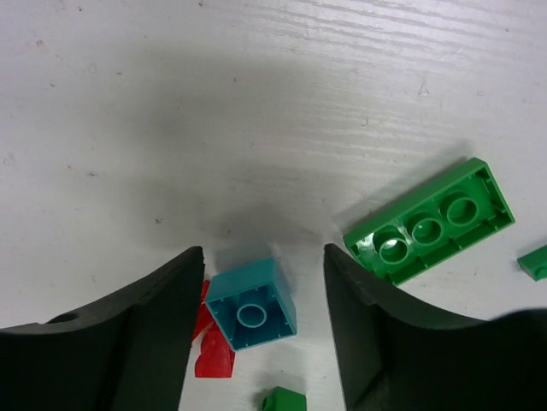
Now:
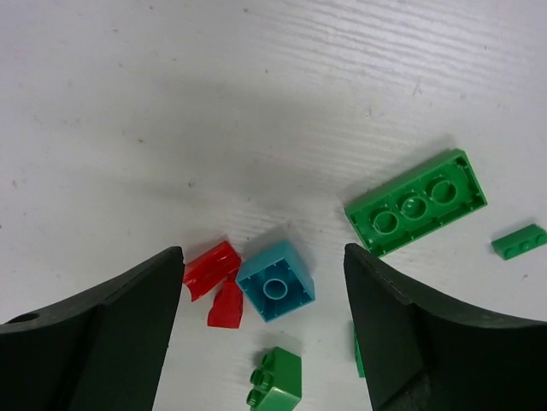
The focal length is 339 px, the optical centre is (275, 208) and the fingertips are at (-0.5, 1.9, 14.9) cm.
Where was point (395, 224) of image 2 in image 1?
[405, 252]
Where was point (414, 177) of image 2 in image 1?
[426, 197]
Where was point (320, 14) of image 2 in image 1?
[295, 2]
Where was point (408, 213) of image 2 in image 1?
[419, 236]
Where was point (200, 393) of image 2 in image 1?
out of view
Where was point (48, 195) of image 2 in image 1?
out of view
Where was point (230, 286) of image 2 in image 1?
[216, 334]
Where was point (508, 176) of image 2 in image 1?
[538, 184]
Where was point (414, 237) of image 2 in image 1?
[429, 265]
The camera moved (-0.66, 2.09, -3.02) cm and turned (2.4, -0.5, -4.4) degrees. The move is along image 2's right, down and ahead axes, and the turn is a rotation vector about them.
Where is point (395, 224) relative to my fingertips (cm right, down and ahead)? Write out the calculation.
Same point in image 1: (405, 252)
Lens distortion: small
With the camera's turn undone = (405, 252) rotated by (-2.4, 0.5, 4.4) degrees = (405, 277)
Parallax in y = 277 − 224 = 53 px
Pixels from centre = 277 − 208 = 69 px
Depth = (focal length × move down − pixels from centre × move ahead) / parallax = (339 × 2.09 − 69 × (-3.02)) / 53 = (708.51 − (-208.38)) / 53 = 916.89 / 53 = 17.3 cm
Right of the camera = (x − centre x) × depth / focal length = (395 − 275) × 17.3 / 339 = 6.1 cm
Down from the camera = (y − centre y) × depth / focal length = (224 − 208) × 17.3 / 339 = 0.8 cm
From the fingertips = (right, down, depth) − fingertips = (6.1, 0.8, 17.3) − (-0.5, 1.9, 14.9) = (6.6, -1.1, 2.4) cm
Would closing now pinch that exact spot? no
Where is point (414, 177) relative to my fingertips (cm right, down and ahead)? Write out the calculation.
Same point in image 1: (426, 197)
Lens distortion: small
With the camera's turn undone = (426, 197) rotated by (-2.4, 0.5, 4.4) degrees = (429, 223)
Parallax in y = 223 − 177 = 46 px
Pixels from centre = 223 − 208 = 15 px
Depth = (focal length × move down − pixels from centre × move ahead) / parallax = (339 × 2.09 − 15 × (-3.02)) / 46 = (708.51 − (-45.3)) / 46 = 753.81 / 46 = 16.4 cm
Right of the camera = (x − centre x) × depth / focal length = (414 − 275) × 16.4 / 339 = 6.7 cm
Down from the camera = (y − centre y) × depth / focal length = (177 − 208) × 16.4 / 339 = -1.5 cm
From the fingertips = (right, down, depth) − fingertips = (6.7, -1.5, 16.4) − (-0.5, 1.9, 14.9) = (7.2, -3.4, 1.5) cm
Would closing now pinch that exact spot? no
